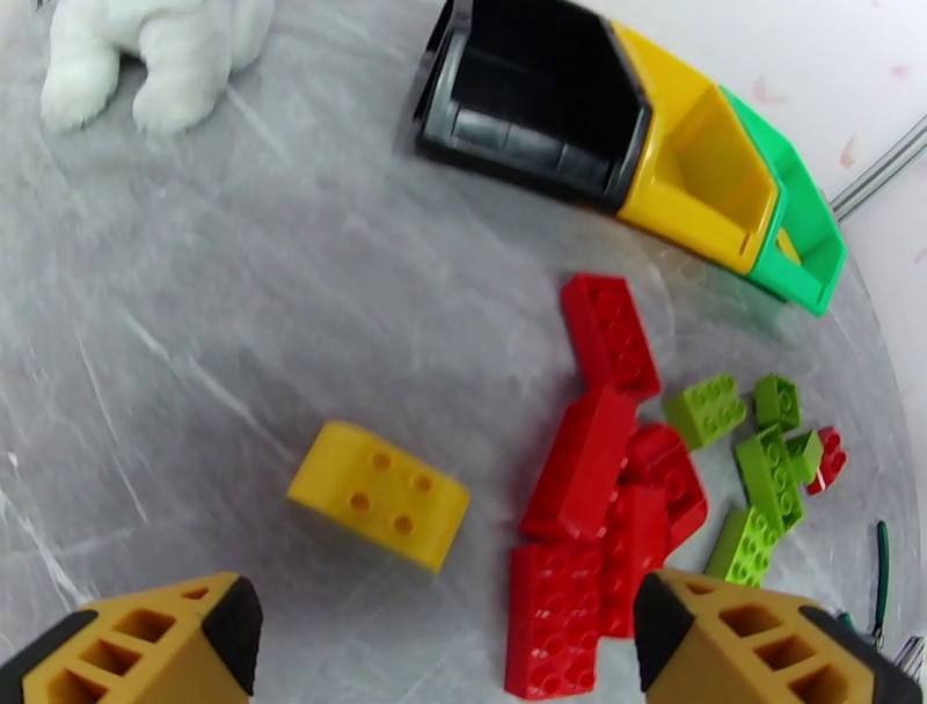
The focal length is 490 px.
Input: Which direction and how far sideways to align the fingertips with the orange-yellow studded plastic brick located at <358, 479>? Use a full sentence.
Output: The side offset from the fingertips to the orange-yellow studded plastic brick located at <358, 479> works out to 0.032 m to the left.
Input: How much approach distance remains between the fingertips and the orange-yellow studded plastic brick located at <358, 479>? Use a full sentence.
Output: Depth-wise, along the approach, the orange-yellow studded plastic brick located at <358, 479> lies in front of the fingers by 0.064 m.
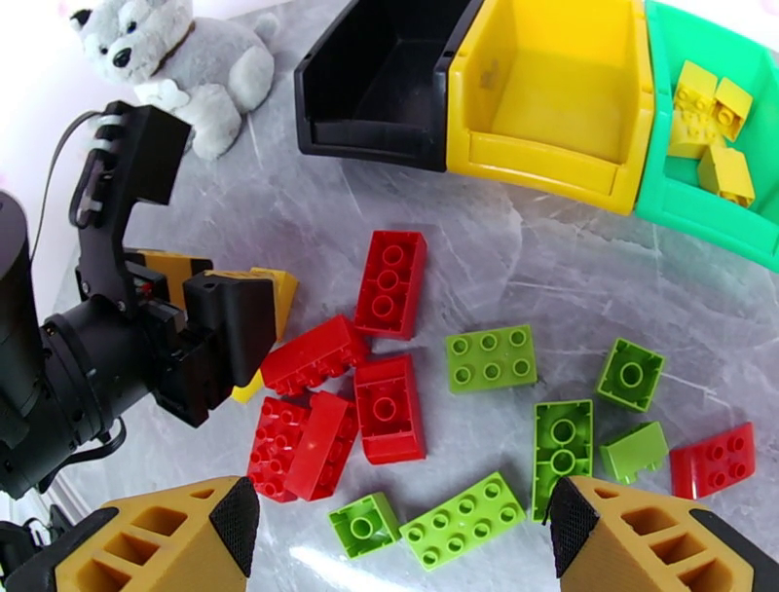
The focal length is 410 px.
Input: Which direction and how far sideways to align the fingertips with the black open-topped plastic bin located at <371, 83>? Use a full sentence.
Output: The side offset from the fingertips to the black open-topped plastic bin located at <371, 83> works out to 0.029 m to the left.
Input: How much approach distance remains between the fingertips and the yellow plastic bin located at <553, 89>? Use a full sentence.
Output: Depth-wise, along the approach, the yellow plastic bin located at <553, 89> lies in front of the fingers by 0.269 m.
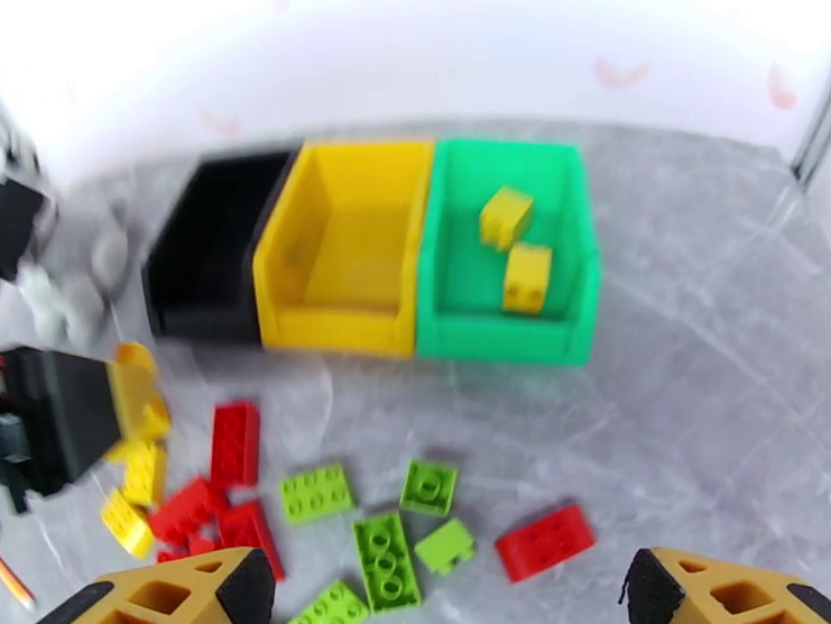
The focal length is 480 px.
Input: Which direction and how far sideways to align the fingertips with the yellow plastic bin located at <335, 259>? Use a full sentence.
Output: The side offset from the fingertips to the yellow plastic bin located at <335, 259> works out to 0.102 m to the left.
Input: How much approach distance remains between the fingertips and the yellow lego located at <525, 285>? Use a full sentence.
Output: Depth-wise, along the approach, the yellow lego located at <525, 285> lies in front of the fingers by 0.272 m.
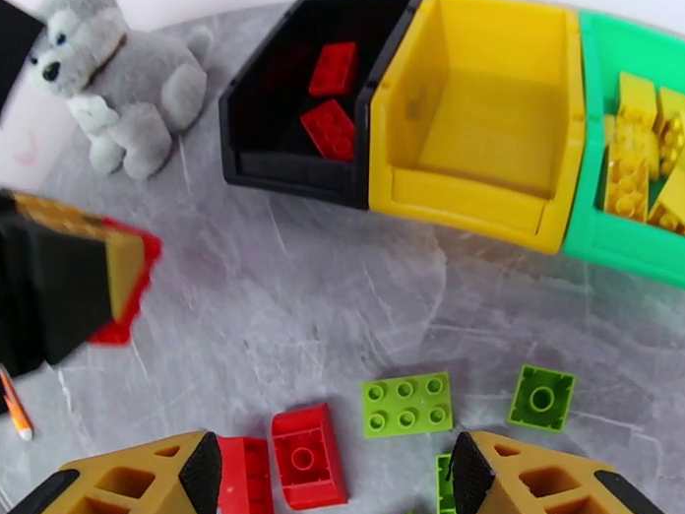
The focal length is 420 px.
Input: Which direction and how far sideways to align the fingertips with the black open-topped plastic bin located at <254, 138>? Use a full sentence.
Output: The side offset from the fingertips to the black open-topped plastic bin located at <254, 138> works out to 0.064 m to the left.
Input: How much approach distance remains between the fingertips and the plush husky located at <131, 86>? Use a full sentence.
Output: Depth-wise, along the approach, the plush husky located at <131, 86> lies in front of the fingers by 0.303 m.
